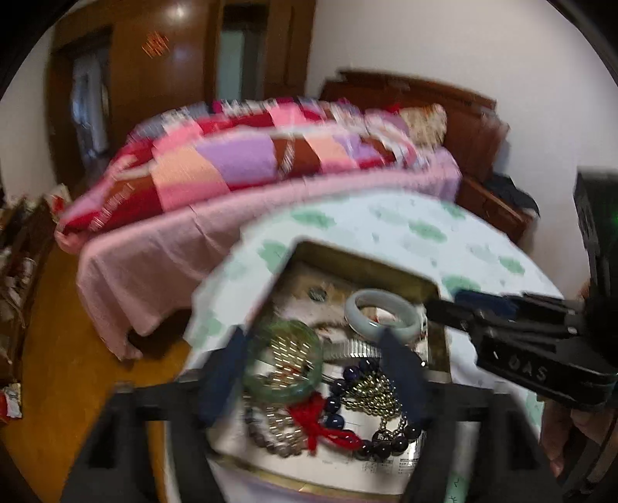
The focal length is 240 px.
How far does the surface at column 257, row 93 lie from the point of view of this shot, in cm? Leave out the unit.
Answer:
244.2
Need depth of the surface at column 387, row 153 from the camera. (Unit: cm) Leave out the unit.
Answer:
101.7
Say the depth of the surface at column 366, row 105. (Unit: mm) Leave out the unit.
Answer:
1742
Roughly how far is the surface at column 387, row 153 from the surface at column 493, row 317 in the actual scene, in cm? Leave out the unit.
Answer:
111.1
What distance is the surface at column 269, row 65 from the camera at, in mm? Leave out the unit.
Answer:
2157
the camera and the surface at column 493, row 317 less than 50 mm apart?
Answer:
no
